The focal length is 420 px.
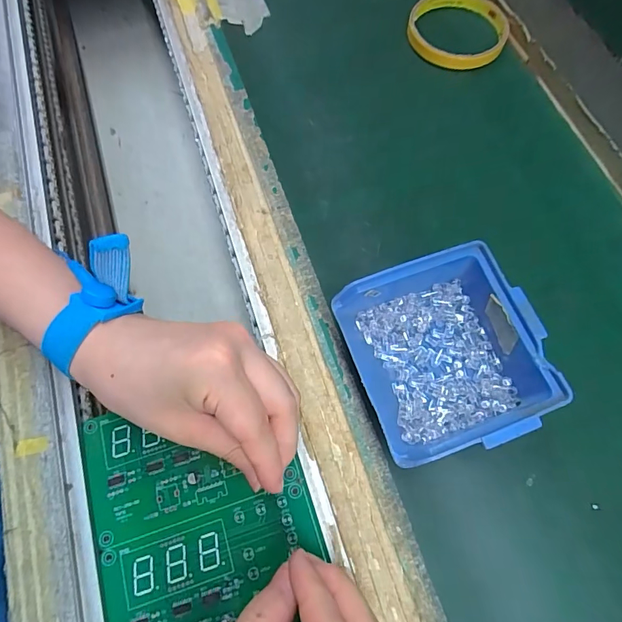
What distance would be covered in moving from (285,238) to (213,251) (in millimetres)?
163

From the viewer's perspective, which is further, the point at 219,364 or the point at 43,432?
the point at 43,432

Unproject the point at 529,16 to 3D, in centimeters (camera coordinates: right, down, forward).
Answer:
(17.5, -23.6, 34.4)

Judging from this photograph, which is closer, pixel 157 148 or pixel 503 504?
pixel 503 504

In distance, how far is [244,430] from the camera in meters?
0.197

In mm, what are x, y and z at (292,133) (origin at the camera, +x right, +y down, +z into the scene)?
(-15, -141, 337)

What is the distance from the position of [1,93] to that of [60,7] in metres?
0.271

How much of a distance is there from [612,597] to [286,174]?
32.4 centimetres

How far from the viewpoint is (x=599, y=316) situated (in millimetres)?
278

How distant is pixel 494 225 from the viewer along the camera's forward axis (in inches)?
12.06

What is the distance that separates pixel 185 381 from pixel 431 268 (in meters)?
0.150

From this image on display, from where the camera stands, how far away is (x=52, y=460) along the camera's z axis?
25.2 cm

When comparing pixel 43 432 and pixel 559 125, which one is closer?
pixel 43 432

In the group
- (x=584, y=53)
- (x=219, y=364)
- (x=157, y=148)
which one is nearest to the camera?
(x=219, y=364)

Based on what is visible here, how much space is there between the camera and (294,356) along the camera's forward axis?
0.270m

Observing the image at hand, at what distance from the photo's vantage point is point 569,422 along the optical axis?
0.259 meters

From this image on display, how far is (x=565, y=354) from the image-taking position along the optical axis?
0.890ft

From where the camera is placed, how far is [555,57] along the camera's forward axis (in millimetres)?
331

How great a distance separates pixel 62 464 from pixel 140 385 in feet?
0.348

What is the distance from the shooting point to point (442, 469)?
243 mm

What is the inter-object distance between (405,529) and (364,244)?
0.184 meters

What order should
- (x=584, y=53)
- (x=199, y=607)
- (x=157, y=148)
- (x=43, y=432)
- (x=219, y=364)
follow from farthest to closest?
(x=157, y=148)
(x=584, y=53)
(x=43, y=432)
(x=199, y=607)
(x=219, y=364)

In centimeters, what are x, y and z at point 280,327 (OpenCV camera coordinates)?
(-2.0, 1.1, 27.7)
